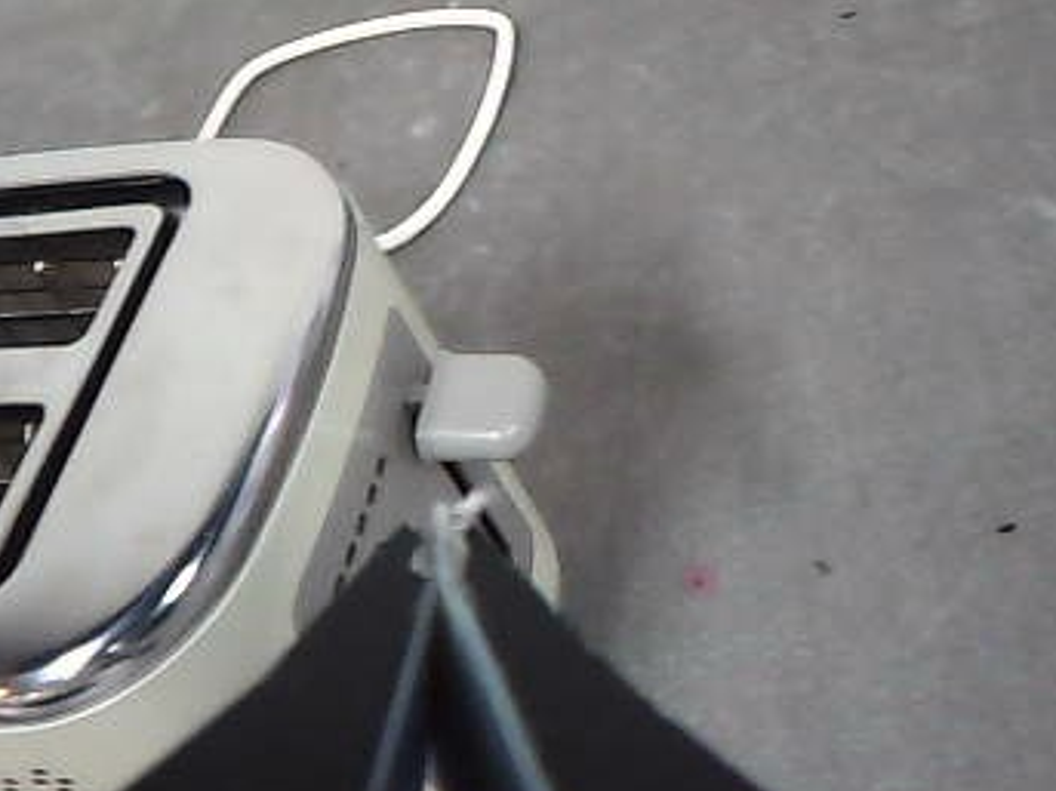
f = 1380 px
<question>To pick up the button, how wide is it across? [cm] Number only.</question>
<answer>2.9</answer>
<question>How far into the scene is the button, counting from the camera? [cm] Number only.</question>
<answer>32.2</answer>
